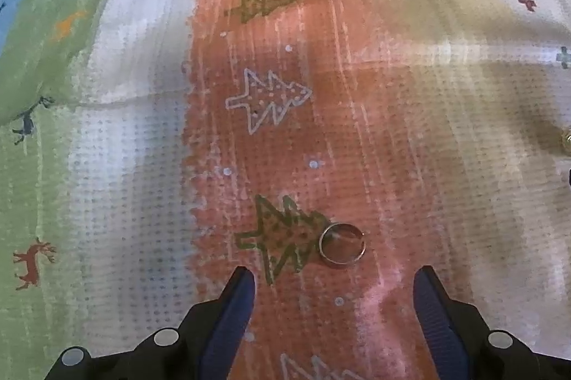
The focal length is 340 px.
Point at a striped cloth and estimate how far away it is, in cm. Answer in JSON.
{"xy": [135, 157], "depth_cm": 13.9}
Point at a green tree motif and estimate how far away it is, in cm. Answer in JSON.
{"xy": [281, 238], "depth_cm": 13.9}
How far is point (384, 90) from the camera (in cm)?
16.4
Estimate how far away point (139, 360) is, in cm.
6.4
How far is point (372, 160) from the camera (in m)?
0.154
